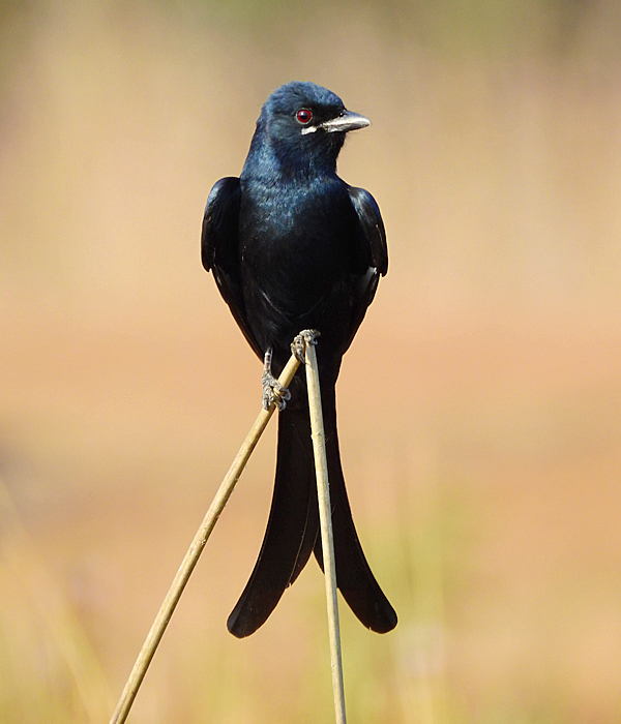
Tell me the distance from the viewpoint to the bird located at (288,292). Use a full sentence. Seen from the camera, the bird located at (288,292) lies at a depth of 69.0 cm.
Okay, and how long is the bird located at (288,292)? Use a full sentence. The longest side of the bird located at (288,292) is approximately 29.2 cm.
